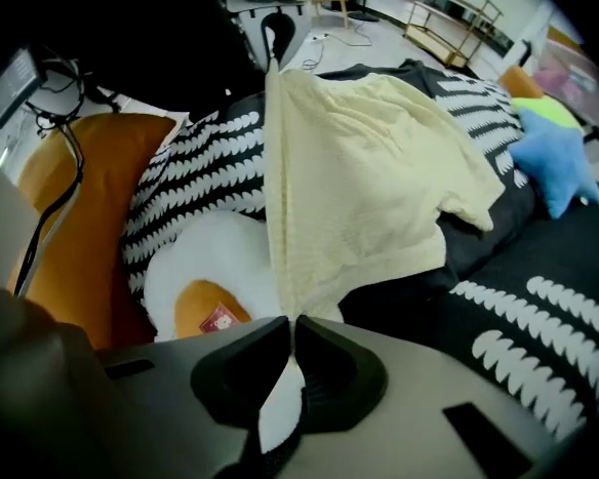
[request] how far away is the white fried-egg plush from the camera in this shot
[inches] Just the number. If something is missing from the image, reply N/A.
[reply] 7.1
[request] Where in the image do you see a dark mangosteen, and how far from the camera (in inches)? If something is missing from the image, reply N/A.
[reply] N/A
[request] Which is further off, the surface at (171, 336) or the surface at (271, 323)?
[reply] surface at (171, 336)
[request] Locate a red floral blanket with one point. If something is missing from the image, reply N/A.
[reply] N/A
